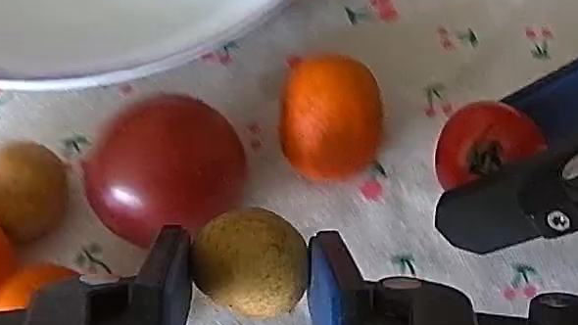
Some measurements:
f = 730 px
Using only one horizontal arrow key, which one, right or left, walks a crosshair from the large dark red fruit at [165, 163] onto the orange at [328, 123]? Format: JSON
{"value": "right"}

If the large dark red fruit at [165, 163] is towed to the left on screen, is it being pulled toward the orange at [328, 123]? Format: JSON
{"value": "no"}

